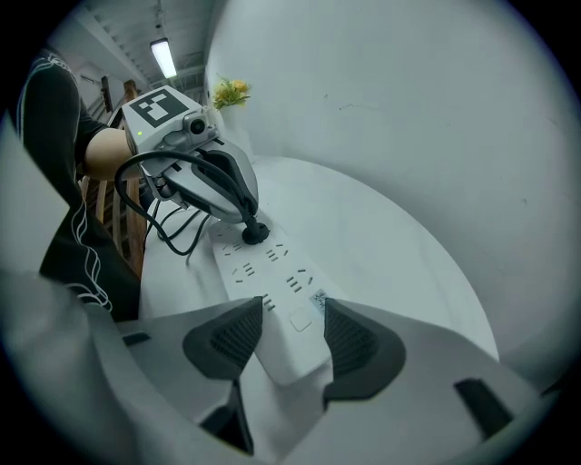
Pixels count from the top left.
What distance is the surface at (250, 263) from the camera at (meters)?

0.147

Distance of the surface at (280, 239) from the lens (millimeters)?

169

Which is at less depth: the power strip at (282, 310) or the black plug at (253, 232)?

power strip

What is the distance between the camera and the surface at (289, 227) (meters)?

0.225

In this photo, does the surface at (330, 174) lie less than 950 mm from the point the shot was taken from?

Yes.

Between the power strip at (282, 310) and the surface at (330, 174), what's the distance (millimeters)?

389

